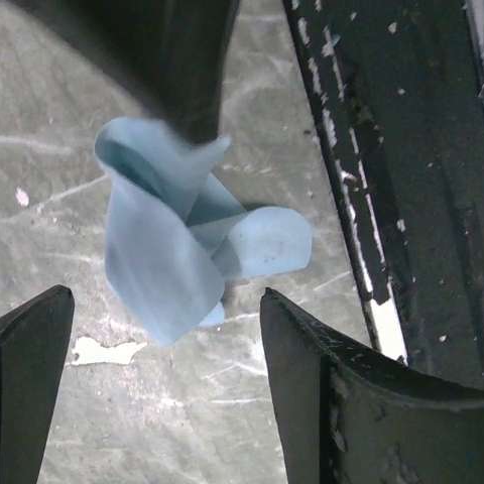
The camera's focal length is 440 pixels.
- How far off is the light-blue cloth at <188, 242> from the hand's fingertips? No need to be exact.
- Roughly 2 centimetres.
